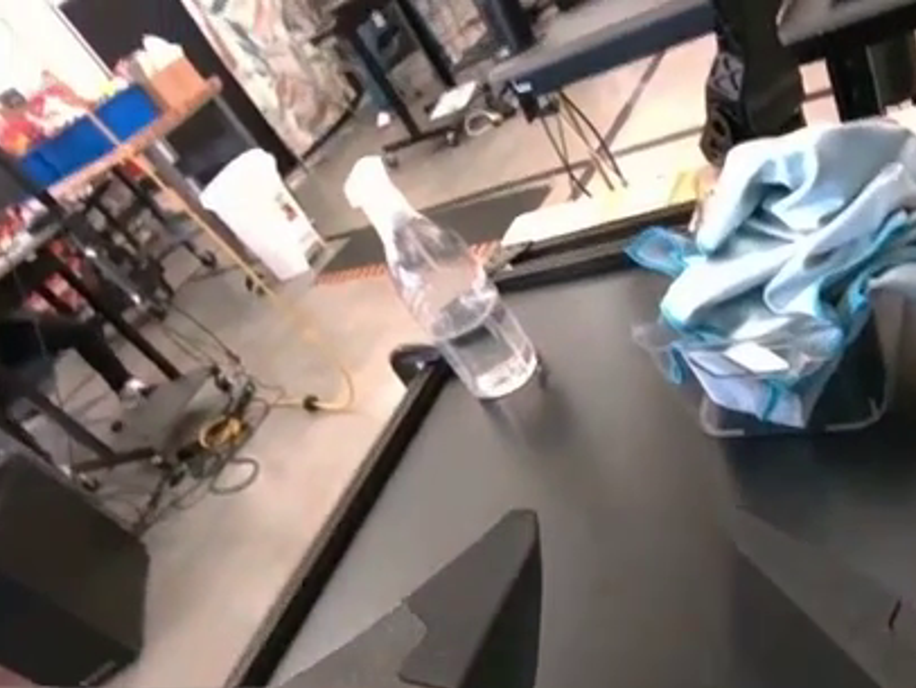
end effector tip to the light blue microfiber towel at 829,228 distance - 15.8 in
